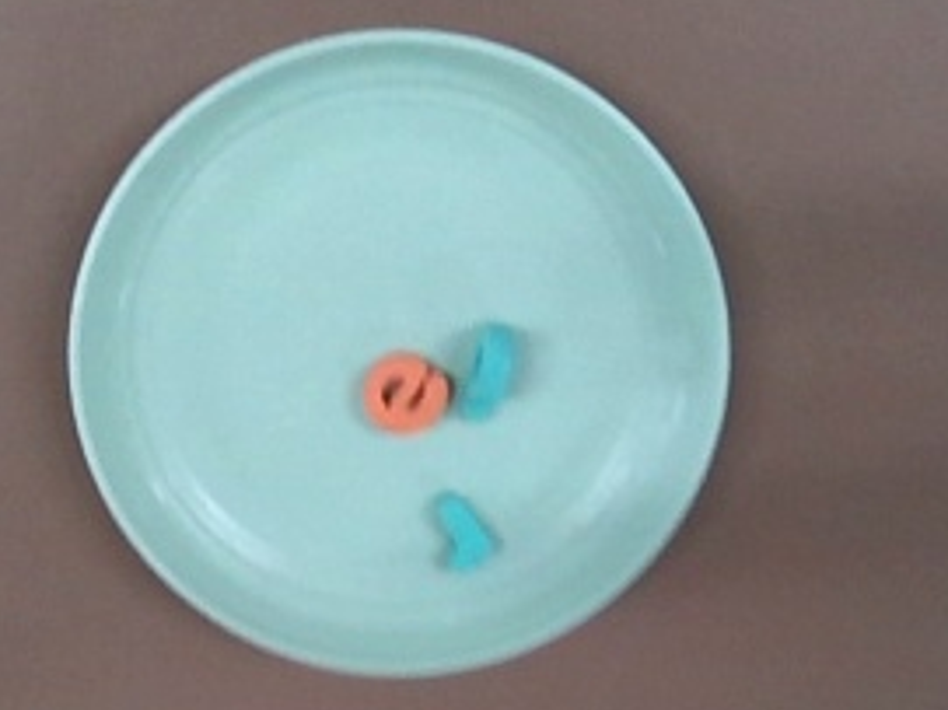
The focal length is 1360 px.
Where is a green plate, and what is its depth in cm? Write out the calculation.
Location: (362, 197)
Edges: (71, 353), (725, 353)
Size in pixels = 725 - 71 = 654 px
True size ≈ 19.6 cm
Depth = focal length · true size / size in pixels = 1360 · 19.6 / 654 = 40.8 cm
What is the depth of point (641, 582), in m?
0.463
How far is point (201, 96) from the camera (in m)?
0.375
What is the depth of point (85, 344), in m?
0.400
